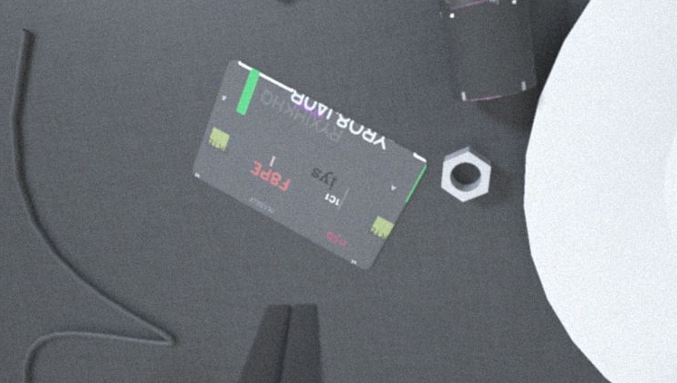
Between the nut at (462,188) and point (164,243), the distance is 0.138 metres.
The z-distance from the camera to point (94,55) is 0.213 metres.
The depth gap between the nut at (462,188) and the farther point (100,142) is 0.043 metres.
The distance from the camera to the battery at (486,32) is 0.145 metres.
The direct distance between the battery at (486,32) and the card at (306,165) works out to 0.087 metres.
The segment joining point (23,210) and point (94,55) has a length of 0.094 metres.
Seen from the camera, the card at (306,165) lies at a depth of 0.201 metres.
